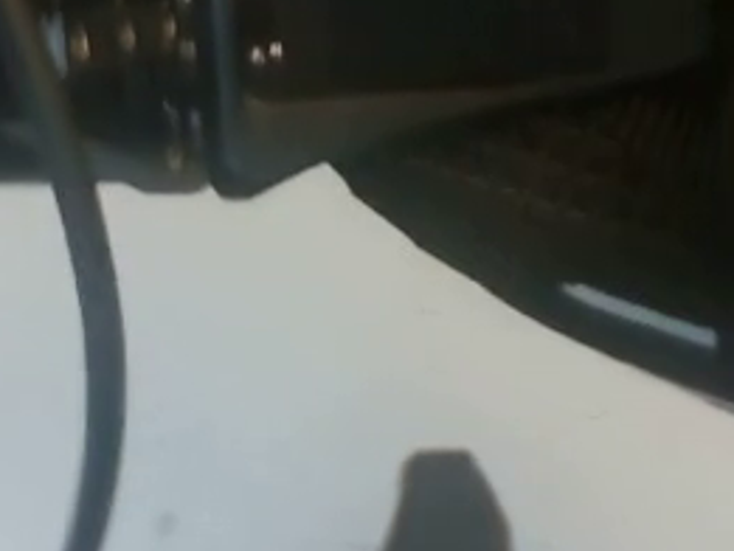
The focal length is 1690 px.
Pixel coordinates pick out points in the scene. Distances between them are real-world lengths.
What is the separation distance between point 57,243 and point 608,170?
411 millimetres

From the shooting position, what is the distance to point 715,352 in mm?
238

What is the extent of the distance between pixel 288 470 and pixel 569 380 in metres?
0.101

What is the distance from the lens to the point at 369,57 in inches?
9.94

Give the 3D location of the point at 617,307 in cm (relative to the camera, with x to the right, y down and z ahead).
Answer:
(3.6, 0.5, 24.6)

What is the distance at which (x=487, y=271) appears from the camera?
0.264m

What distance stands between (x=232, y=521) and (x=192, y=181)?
1.009ft

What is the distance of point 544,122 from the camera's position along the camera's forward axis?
0.836ft

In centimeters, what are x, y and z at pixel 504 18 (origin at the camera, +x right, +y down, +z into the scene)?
(2.0, -3.8, 24.9)

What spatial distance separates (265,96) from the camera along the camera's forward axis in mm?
252

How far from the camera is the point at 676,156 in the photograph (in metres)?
0.243

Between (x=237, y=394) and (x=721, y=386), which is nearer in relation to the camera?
(x=721, y=386)

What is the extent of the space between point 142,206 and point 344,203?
0.284 feet

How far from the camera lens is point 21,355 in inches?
24.56

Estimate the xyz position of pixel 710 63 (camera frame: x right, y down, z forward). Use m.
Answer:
(0.049, -0.031, 0.245)

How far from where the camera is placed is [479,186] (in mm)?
258

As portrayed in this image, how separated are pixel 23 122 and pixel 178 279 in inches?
12.67

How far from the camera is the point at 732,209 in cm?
23.2

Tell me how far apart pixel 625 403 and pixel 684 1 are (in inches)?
10.65

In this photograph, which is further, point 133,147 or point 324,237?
point 324,237
